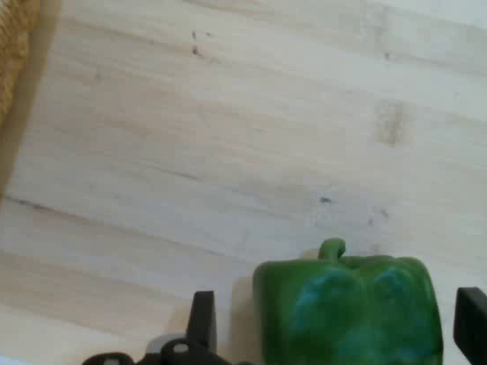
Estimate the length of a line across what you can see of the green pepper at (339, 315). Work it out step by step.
Physical size ≈ 6.2 cm
Endpoints: (259, 317), (438, 314)
Size in pixels = √((438 − 259)² + (317 − 314)²) = 179 px
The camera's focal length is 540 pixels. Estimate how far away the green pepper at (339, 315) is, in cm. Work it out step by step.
Distance from the camera = focal length × physical size / size in pixels = 540 × 6.2 / 179 = 18.7 cm
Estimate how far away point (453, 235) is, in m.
0.247
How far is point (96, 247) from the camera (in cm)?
24.7
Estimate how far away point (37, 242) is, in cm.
24.8
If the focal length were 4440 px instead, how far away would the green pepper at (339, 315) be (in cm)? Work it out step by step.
Distance from the camera = focal length × physical size / size in pixels = 4440 × 6.2 / 179 = 153.8 cm
